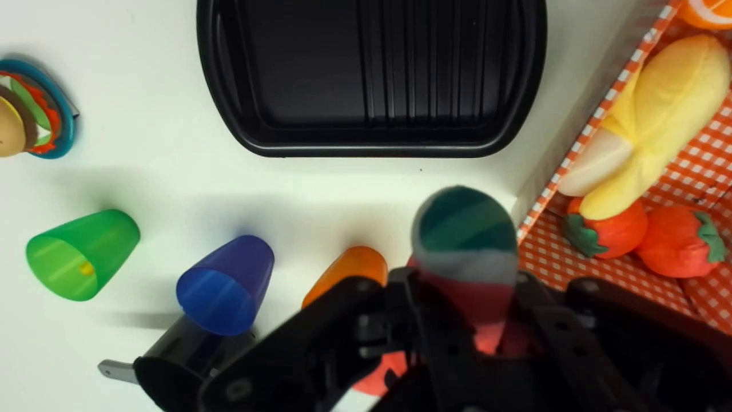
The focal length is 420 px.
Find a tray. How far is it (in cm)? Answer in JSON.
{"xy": [309, 69], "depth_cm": 34.9}
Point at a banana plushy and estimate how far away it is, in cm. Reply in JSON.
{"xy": [675, 98], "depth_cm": 25.3}
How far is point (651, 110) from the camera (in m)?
0.259
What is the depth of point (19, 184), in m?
0.477
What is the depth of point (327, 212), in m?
0.412
